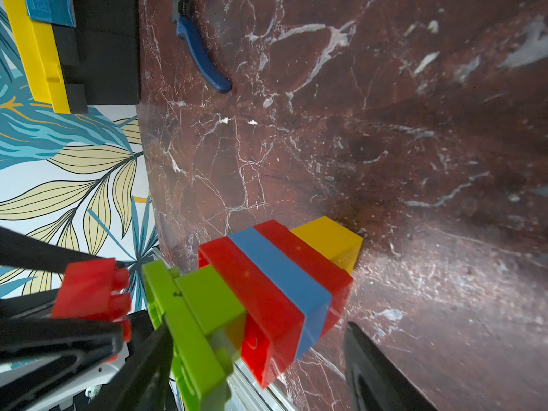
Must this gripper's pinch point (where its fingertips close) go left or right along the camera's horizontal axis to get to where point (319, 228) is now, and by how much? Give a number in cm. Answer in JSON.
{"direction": "right", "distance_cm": 3.7}

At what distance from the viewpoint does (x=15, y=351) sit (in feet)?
0.23

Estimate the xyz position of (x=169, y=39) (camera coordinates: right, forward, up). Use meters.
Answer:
(-0.156, 0.328, 0.230)

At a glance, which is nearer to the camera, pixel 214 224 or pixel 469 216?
pixel 469 216

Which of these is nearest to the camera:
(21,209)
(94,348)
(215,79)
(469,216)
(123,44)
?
(94,348)

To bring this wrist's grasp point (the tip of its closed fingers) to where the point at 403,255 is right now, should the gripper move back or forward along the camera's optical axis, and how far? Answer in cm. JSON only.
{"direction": "forward", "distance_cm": 5.1}

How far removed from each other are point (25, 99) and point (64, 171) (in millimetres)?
155

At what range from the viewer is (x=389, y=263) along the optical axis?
0.15 m

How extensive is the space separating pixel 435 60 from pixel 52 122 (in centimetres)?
71.4

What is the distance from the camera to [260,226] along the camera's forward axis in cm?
15.1

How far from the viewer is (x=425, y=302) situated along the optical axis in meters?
0.14

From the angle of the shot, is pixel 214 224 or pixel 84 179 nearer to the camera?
pixel 214 224

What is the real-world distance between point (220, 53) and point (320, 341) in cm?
28.7

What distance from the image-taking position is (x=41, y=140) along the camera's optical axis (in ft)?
1.61

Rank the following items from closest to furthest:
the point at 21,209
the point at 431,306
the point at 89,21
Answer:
the point at 431,306 → the point at 89,21 → the point at 21,209

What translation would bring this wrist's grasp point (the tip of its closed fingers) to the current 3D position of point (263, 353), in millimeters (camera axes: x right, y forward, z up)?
(2, -2, -6)

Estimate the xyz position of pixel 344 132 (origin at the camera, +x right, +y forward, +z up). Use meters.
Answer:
(0.047, 0.159, 0.046)

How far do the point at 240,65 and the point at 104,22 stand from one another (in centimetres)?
34.0

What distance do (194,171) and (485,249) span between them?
1.088 ft

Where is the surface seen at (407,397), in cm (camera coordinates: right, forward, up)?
(3.5, 6.4, -4.7)

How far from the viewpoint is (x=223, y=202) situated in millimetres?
303

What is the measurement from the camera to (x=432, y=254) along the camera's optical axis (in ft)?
0.45

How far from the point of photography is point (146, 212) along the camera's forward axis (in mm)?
670

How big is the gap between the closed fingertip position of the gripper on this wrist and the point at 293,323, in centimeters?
1.5

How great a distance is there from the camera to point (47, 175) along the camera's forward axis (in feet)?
1.67

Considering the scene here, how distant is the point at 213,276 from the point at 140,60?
0.51m

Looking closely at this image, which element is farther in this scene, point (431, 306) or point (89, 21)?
point (89, 21)
